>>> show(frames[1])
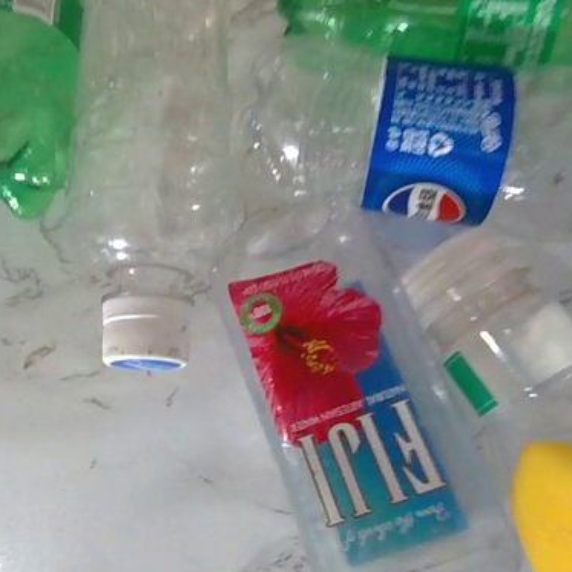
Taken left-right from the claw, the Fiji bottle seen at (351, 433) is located 1.5 inches to the right.
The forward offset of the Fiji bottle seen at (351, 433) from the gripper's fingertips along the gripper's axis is 2.3 inches.
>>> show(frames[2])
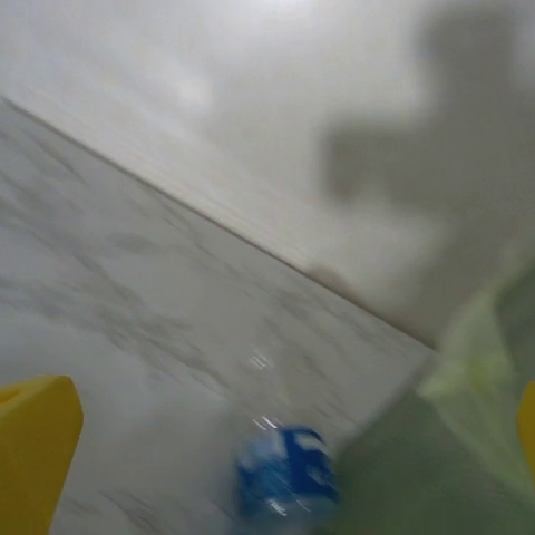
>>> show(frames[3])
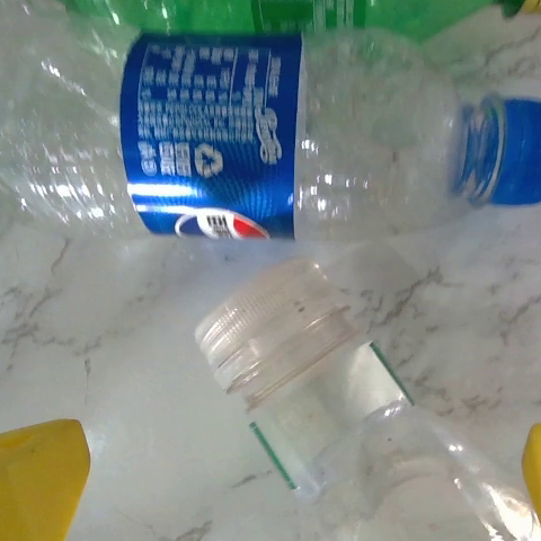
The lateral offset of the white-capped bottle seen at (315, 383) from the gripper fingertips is 0.1 inches to the right.
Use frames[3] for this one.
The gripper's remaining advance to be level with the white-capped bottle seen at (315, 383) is 0.9 inches.
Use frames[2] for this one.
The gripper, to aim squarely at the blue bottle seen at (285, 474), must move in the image down.
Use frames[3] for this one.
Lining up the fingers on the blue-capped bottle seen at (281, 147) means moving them 0.2 inches to the left and 2.2 inches up.
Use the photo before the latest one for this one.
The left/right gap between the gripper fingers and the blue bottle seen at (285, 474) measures 0.3 inches to the left.
